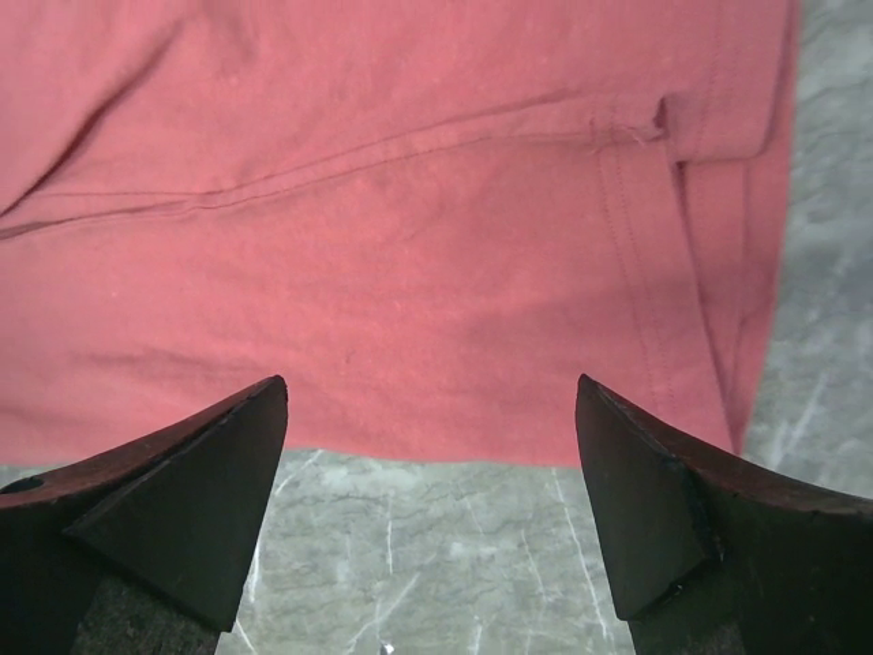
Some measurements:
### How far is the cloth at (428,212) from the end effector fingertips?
9.3 centimetres

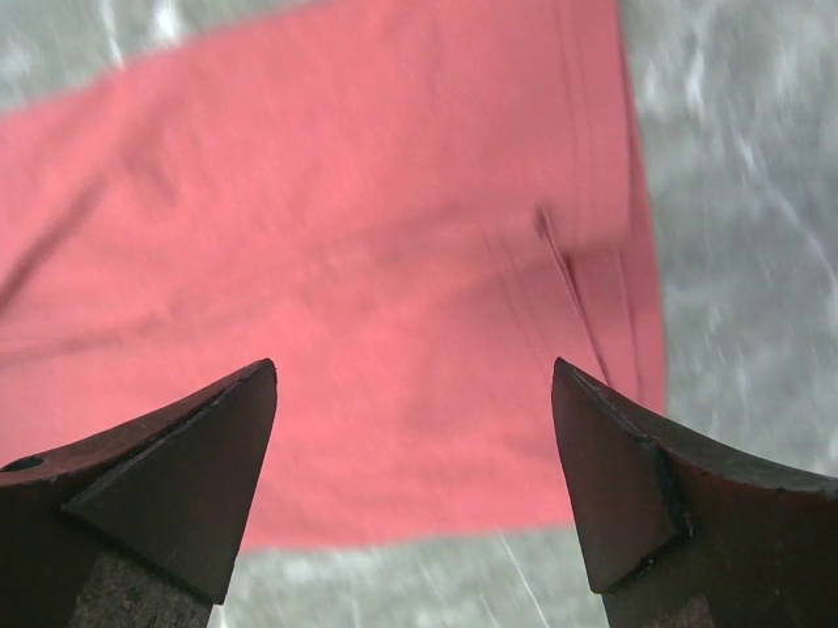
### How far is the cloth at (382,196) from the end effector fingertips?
9.7 centimetres

